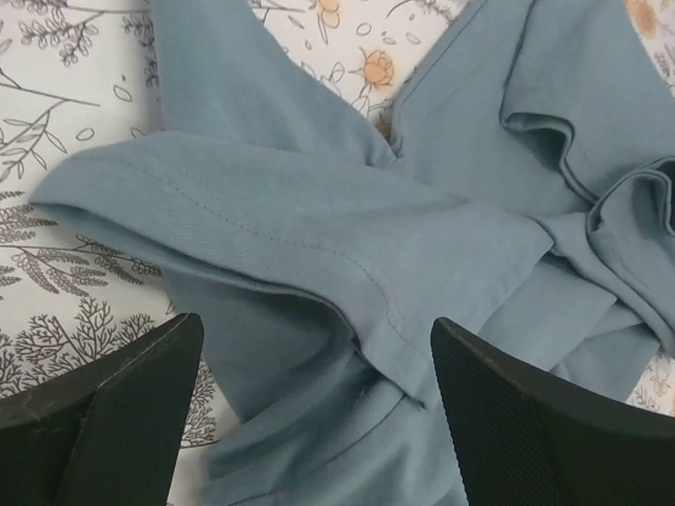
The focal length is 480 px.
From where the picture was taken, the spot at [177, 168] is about 147 mm away.
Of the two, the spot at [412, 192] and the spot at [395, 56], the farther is the spot at [395, 56].
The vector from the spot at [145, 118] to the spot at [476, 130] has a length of 176 mm.
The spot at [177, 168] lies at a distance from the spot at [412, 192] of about 100 mm.
